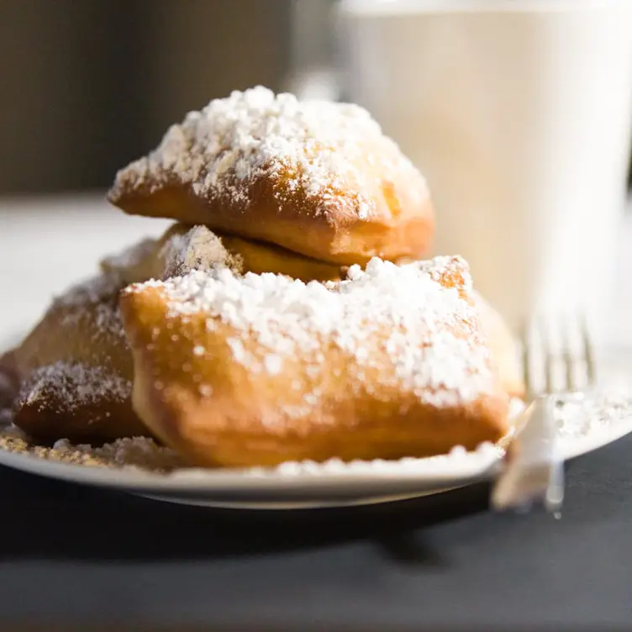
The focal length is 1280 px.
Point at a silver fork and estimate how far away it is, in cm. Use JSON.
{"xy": [539, 416], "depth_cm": 31.1}
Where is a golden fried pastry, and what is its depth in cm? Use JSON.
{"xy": [315, 365], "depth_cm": 29.7}
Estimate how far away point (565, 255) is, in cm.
45.6
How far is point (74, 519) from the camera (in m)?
0.301
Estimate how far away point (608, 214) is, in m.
0.463
